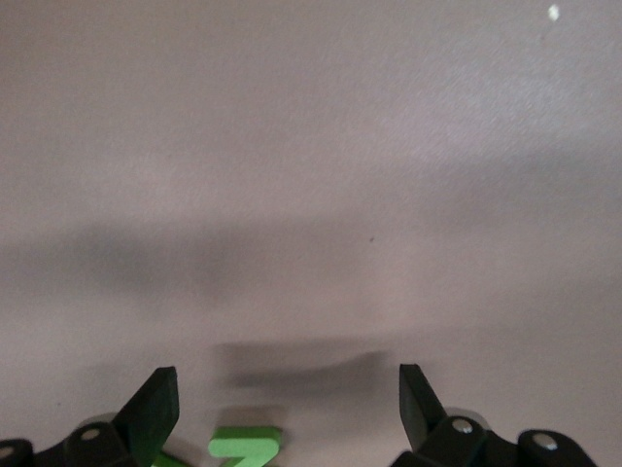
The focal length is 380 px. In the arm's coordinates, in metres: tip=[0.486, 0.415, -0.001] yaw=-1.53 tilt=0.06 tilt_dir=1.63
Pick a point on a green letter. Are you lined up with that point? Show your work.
Green letter: at (245, 445)
Spot straight below the gripper: (289, 369)
Offset right in the picture ~ -0.019 m
Offset up in the picture ~ -0.032 m
Picture right, in the arm's axes = (cos(yaw), sin(yaw)) = (cos(-1.53), sin(-1.53)) = (0.041, -0.999)
Picture up, in the arm's axes = (-sin(yaw), cos(yaw)) = (0.999, 0.041)
Move = offset right * picture right + offset up * picture up = -0.019 * (0.041, -0.999) + (-0.032) * (0.999, 0.041) = (-0.033, 0.018) m
Goal = tip + move = (0.486, 0.415) + (-0.033, 0.018) = (0.453, 0.433) m
Distance to move = sqrt((-0.033)**2 + 0.018**2) = 0.038 m
Lined up (within 0.02 m)? 0.038 >= 0.02, so no
